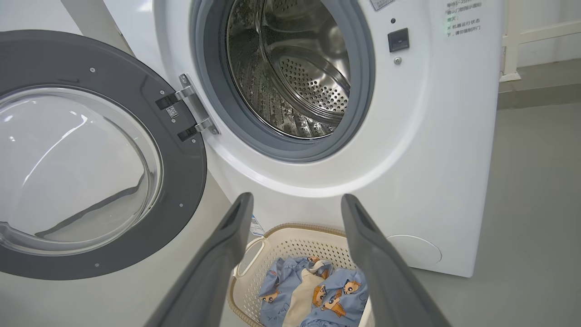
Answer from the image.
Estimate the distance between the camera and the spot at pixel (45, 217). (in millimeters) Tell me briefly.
375 millimetres, roughly.

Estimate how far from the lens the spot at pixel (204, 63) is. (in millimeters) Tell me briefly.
Around 406 millimetres.

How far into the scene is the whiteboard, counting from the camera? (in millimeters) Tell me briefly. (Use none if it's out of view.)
none

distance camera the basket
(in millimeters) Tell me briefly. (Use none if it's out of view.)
The camera is 547 millimetres from the basket.

